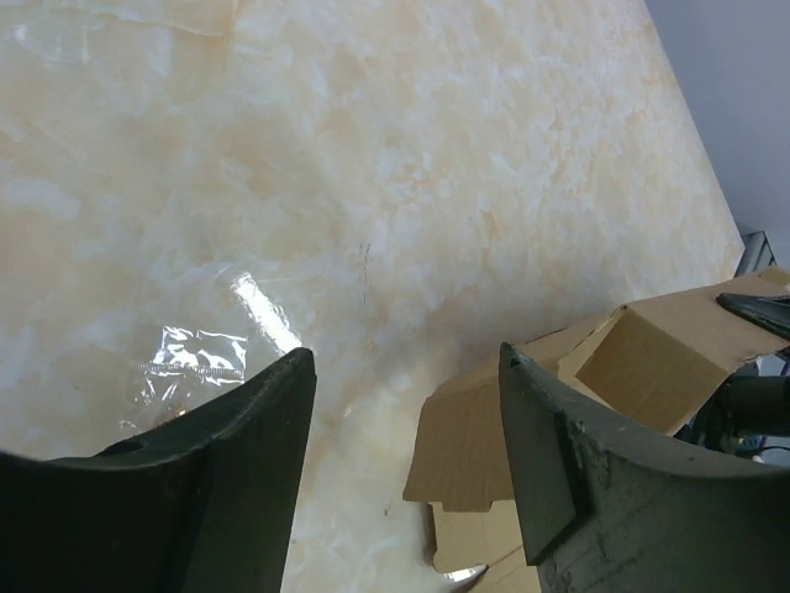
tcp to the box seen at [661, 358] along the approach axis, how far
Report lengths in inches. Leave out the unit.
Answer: 1.0
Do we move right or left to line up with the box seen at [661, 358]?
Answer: right
